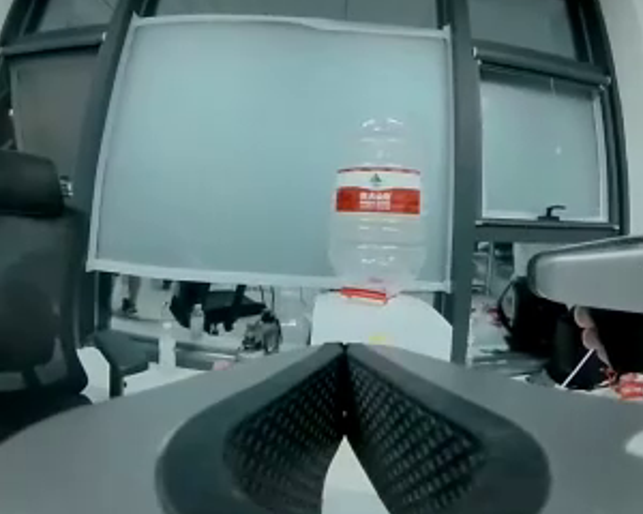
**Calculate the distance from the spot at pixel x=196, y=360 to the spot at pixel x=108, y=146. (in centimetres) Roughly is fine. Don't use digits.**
one hundred two centimetres

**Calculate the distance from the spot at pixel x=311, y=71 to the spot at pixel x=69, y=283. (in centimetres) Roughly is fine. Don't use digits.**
one hundred twenty centimetres

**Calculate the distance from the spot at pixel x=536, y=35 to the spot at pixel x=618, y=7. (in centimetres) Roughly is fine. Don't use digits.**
fifty centimetres

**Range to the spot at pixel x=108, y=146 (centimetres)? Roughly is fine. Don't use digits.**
one hundred twenty-seven centimetres

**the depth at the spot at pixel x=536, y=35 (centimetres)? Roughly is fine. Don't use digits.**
one hundred twenty-seven centimetres

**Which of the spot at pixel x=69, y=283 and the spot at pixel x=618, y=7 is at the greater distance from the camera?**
the spot at pixel x=618, y=7

